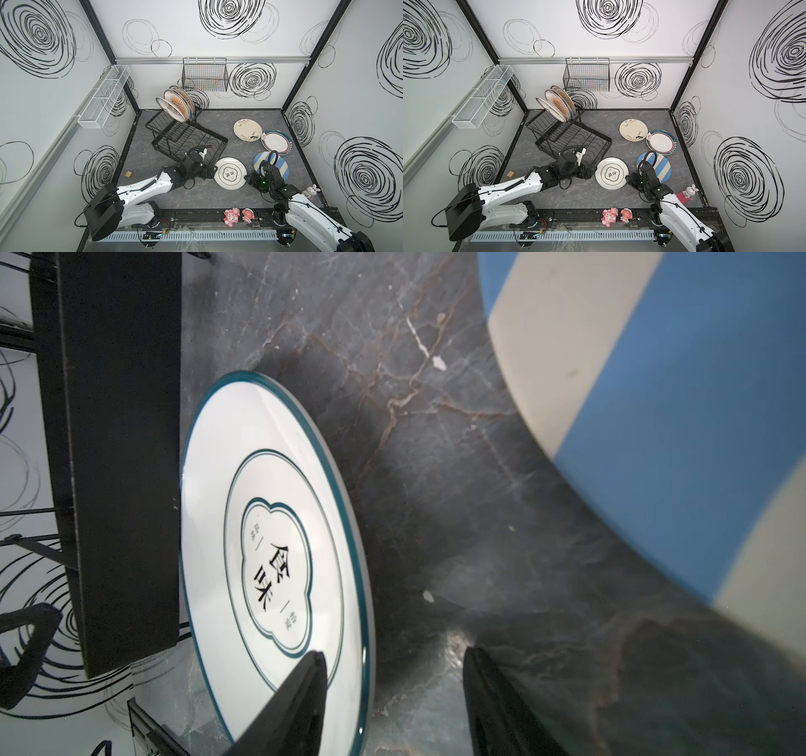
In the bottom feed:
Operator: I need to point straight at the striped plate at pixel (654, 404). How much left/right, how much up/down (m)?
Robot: Right by 0.057m and up by 0.078m
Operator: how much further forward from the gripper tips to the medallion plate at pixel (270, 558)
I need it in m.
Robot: Approximately 0.069m
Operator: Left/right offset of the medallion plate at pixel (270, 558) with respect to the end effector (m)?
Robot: Left by 0.068m
